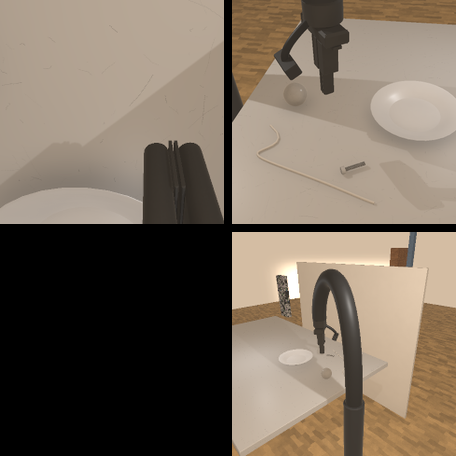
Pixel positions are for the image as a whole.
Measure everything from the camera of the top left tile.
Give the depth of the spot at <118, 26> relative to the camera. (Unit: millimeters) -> about 167 millimeters
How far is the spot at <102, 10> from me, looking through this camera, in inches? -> about 6 inches
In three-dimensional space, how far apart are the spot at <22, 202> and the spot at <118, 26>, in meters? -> about 0.16 meters
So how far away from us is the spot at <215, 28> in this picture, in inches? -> about 6 inches
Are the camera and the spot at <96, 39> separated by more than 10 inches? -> no
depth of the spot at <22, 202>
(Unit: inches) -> about 9 inches
